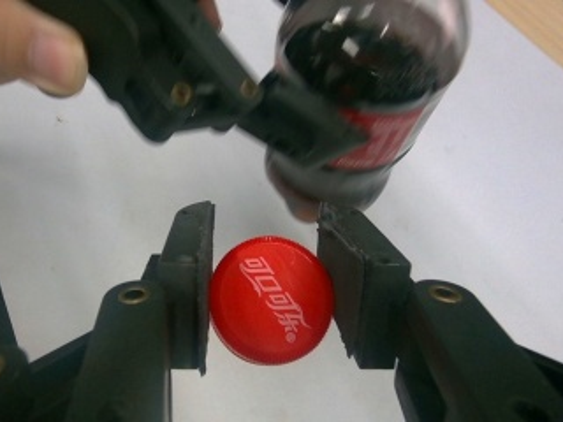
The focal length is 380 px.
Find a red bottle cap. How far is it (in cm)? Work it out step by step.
Position in the image: (270, 289)
Endpoints: (271, 236), (271, 363)
Size in pixels = 363 − 236 = 127 px
Real size ≈ 2.9 cm
Distance = focal length × real size / size in pixels = 380 × 2.9 / 127 = 8.7 cm
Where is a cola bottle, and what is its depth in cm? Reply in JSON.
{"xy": [373, 51], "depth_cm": 11.0}
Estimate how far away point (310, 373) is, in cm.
24.7
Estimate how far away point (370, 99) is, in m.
0.116
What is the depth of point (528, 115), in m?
0.317
